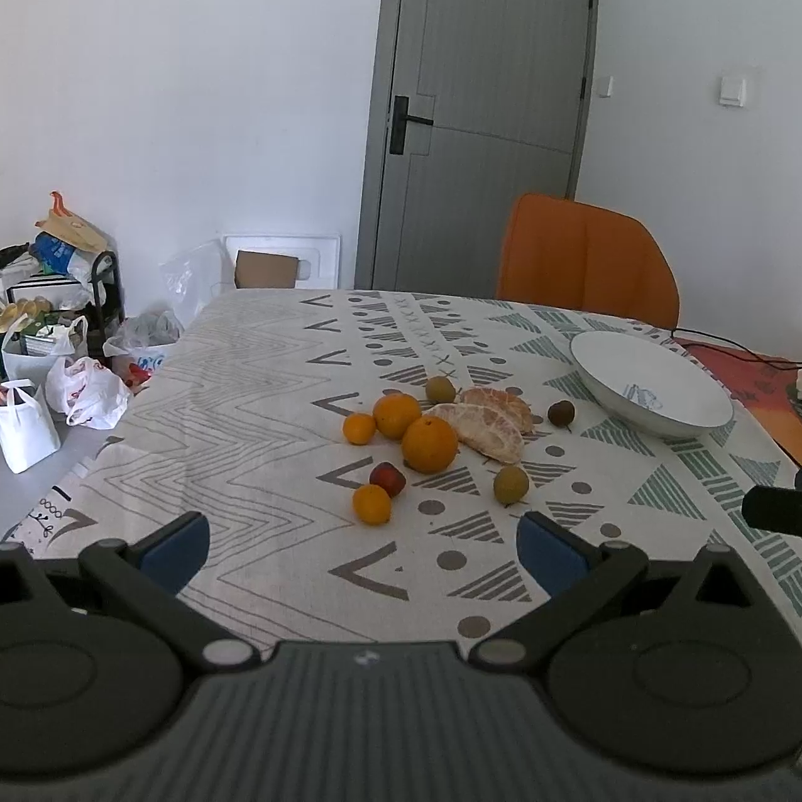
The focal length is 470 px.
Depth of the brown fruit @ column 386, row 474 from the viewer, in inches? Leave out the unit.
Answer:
12.0
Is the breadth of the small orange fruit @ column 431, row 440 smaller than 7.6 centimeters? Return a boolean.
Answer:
true
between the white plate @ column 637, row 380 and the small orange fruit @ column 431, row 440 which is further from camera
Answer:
white plate
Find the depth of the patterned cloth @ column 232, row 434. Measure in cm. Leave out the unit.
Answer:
35.0
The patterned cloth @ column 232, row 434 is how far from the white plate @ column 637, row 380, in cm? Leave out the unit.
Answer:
44.9
